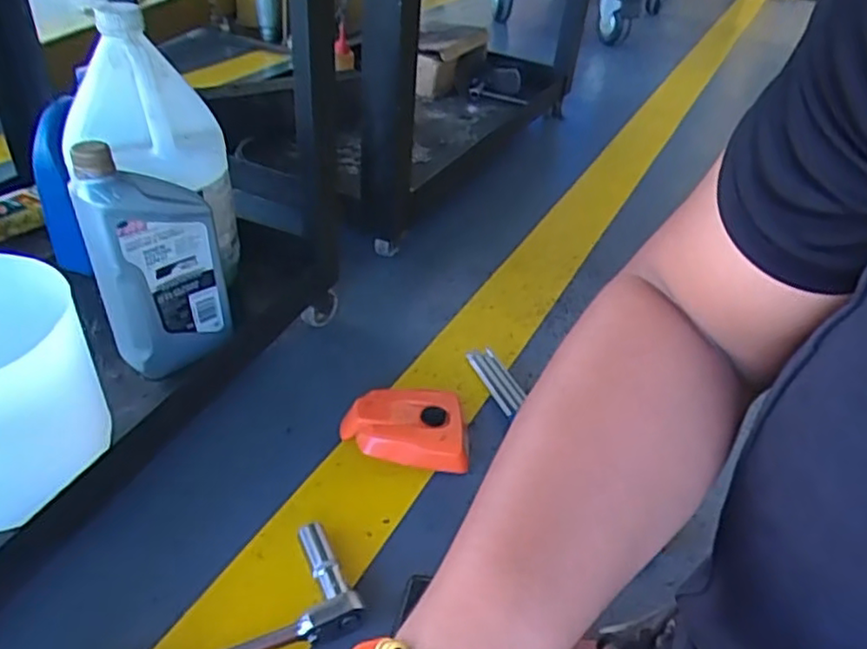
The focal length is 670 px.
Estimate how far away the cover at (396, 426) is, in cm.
70.8
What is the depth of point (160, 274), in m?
0.588
